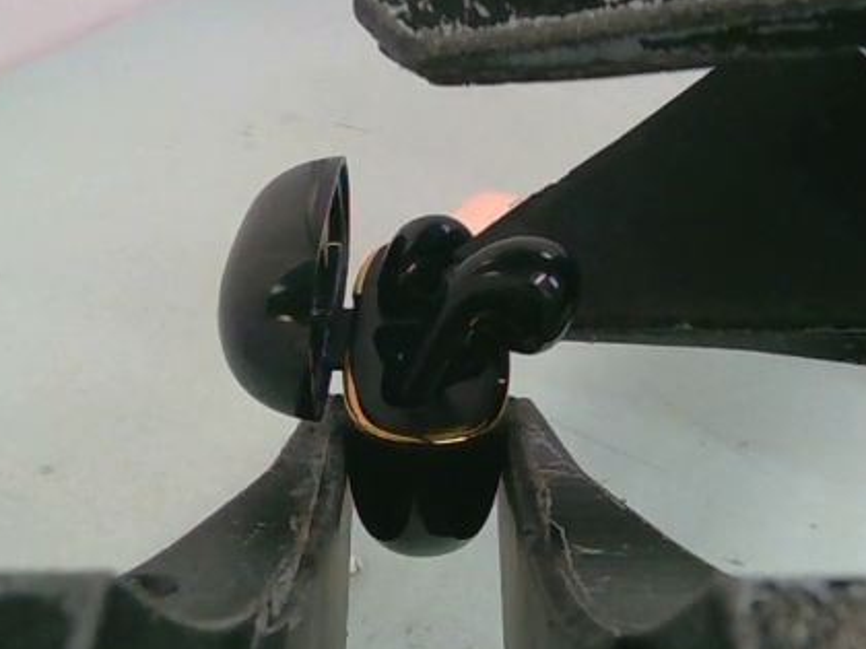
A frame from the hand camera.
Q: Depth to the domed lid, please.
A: It's about 11.0 centimetres away.
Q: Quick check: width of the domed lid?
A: Close to 1.5 centimetres.
